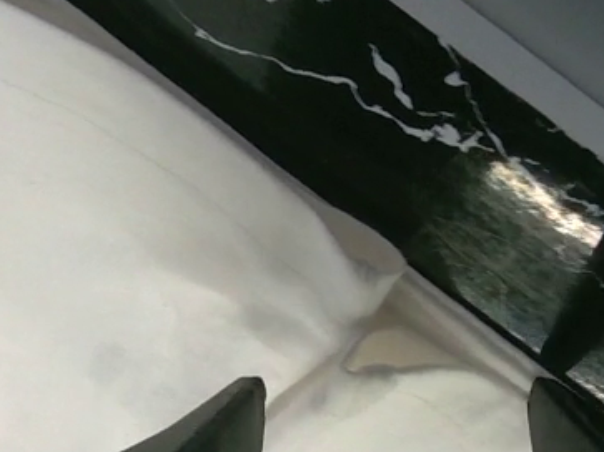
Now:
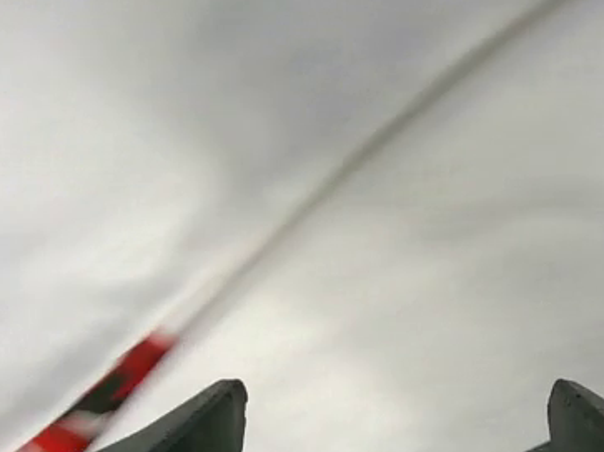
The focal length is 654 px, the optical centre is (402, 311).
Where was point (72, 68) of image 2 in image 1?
out of view
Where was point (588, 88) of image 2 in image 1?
out of view
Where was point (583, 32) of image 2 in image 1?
out of view
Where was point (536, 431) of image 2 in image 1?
out of view
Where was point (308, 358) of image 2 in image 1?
out of view
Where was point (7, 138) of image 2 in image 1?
out of view
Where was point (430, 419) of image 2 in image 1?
out of view
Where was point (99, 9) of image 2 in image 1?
out of view
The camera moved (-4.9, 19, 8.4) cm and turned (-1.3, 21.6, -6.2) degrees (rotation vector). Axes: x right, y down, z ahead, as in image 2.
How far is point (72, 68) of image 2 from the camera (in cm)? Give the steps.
Same point in image 1: out of view, so can't triangulate
Estimated depth ≈ 17.6 cm
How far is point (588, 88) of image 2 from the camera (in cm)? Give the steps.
Same point in image 1: out of view, so can't triangulate
Estimated depth ≈ 16.9 cm
